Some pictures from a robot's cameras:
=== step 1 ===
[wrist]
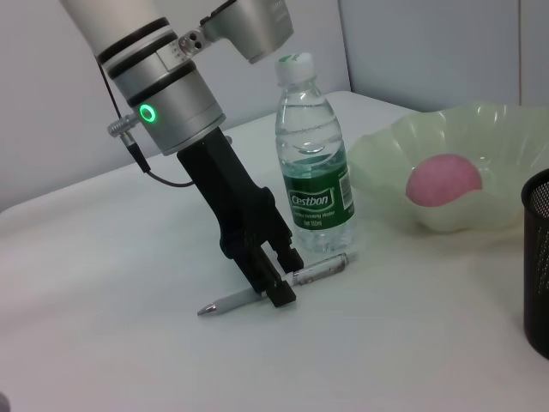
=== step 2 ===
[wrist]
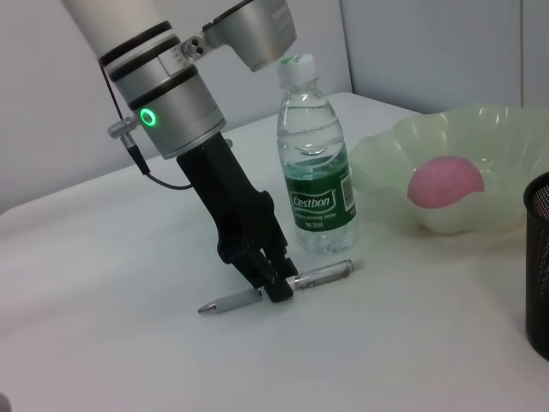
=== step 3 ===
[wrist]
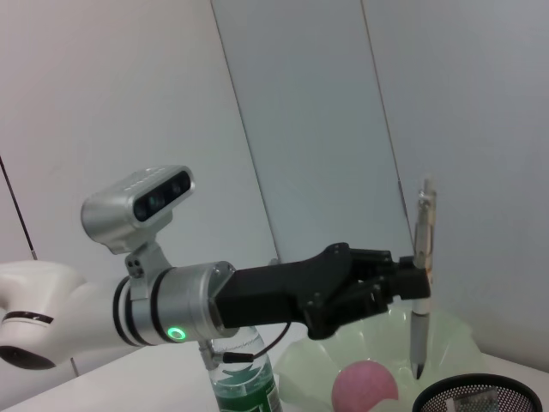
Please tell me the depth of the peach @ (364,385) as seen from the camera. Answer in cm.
50.6 centimeters
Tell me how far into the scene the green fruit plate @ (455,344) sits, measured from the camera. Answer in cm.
56.4 centimeters
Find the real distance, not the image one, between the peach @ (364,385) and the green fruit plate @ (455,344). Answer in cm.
12.4 centimeters
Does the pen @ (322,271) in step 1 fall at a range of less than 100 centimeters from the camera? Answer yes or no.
Yes
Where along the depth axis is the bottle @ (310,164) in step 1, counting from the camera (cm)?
44.7 centimeters
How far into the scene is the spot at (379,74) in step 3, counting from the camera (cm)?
61.4 centimeters
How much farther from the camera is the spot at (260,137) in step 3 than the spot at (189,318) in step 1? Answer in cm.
49.0 centimeters
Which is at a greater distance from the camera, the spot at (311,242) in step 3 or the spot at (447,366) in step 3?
The spot at (311,242) in step 3
